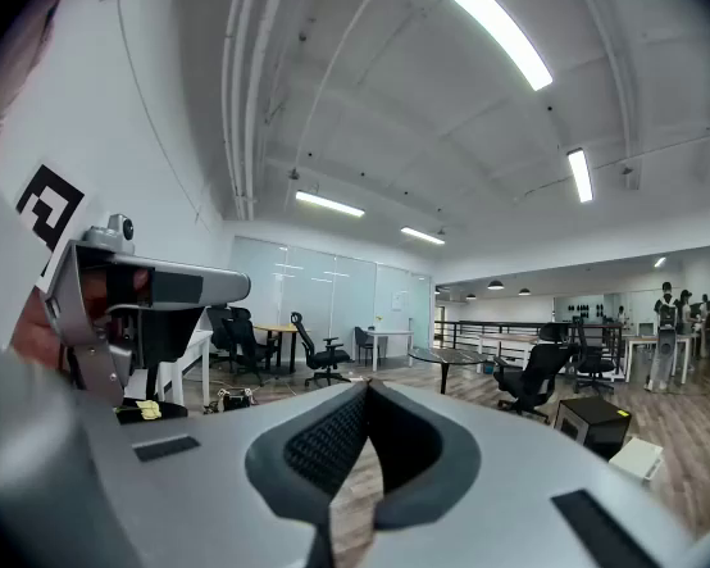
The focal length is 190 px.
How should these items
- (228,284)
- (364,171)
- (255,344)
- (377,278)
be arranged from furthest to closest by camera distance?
(377,278), (364,171), (255,344), (228,284)

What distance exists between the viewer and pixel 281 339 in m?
3.317

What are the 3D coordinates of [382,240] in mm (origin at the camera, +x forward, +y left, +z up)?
(4846, -694, 1116)

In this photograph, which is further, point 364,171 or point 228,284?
point 364,171

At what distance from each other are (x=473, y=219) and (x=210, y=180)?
5.540 meters

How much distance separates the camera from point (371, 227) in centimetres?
470.4

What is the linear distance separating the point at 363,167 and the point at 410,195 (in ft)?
4.120

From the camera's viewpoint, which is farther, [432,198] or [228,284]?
[432,198]

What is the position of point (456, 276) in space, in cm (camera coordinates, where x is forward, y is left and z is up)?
(488.2, -278.1, 21.8)

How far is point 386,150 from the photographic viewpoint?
2794 mm

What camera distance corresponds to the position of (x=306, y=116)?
2.204 m

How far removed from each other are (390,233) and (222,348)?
440.5 centimetres

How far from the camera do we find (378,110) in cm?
207.7

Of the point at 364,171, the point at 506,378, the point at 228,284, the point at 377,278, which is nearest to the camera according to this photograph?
the point at 228,284

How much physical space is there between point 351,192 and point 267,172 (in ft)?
5.406

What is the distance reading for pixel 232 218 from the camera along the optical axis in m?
3.391

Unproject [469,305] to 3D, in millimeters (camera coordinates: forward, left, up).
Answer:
(5446, -3581, -681)

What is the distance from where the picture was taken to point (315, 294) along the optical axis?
3991 mm

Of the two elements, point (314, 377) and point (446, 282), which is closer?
point (314, 377)

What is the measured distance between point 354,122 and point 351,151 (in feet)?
1.914

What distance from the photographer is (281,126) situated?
7.765 feet

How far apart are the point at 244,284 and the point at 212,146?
10.473ft

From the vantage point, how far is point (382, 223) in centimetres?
484.7
